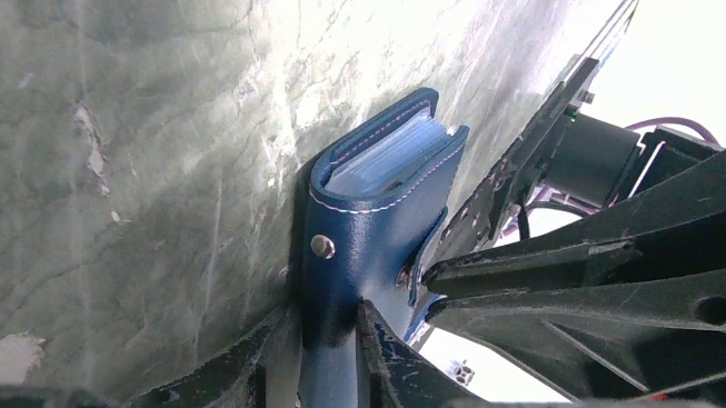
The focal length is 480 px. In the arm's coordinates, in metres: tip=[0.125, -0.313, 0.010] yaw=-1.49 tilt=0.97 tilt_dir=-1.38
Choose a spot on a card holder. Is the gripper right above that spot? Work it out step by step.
Card holder: at (370, 240)
Going straight down, the gripper lands at: (324, 306)
Gap right in the picture ≈ 0.005 m
Gap up in the picture ≈ 0.032 m
Picture right, in the arm's axes = (cos(yaw), sin(yaw)) = (cos(-1.49), sin(-1.49)) = (0.081, -0.997)
Picture up, in the arm's axes = (-sin(yaw), cos(yaw)) = (0.997, 0.081)
Move = gap right * picture right + gap up * picture up = 0.005 * (0.081, -0.997) + 0.032 * (0.997, 0.081) = (0.032, -0.002) m
New position = tip + move = (0.125, -0.313) + (0.032, -0.002) = (0.157, -0.315) m
Distance to move = sqrt(0.032^2 + (-0.002)^2) = 0.032 m
Lined up (within 0.02 m)? 0.032 >= 0.02, so no
